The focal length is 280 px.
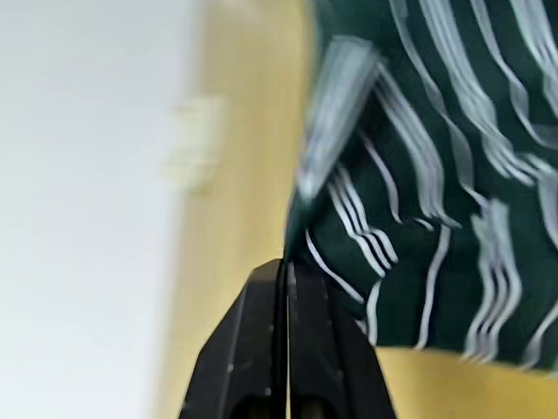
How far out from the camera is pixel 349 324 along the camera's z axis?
64mm

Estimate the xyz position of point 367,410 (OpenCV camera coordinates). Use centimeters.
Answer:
(1.6, 3.6, 4.9)

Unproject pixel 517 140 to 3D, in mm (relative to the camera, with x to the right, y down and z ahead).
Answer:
(155, -45, 189)

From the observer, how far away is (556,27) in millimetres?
176

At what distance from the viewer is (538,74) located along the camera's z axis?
18.2 cm

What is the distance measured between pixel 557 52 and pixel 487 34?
4.1 centimetres

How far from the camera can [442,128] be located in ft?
0.66

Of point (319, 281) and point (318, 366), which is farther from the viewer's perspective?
point (319, 281)

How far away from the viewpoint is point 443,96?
7.98 inches

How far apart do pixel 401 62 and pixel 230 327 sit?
215 mm

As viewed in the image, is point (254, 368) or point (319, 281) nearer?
point (254, 368)

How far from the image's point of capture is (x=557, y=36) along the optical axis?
176 mm

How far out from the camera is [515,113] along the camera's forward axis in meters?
0.19

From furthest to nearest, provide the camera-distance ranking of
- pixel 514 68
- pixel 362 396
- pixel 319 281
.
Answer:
1. pixel 514 68
2. pixel 319 281
3. pixel 362 396

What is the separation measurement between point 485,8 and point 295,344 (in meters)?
0.24

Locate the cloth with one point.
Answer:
(424,194)

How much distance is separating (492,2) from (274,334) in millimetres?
244

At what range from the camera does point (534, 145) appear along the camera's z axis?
0.18 m
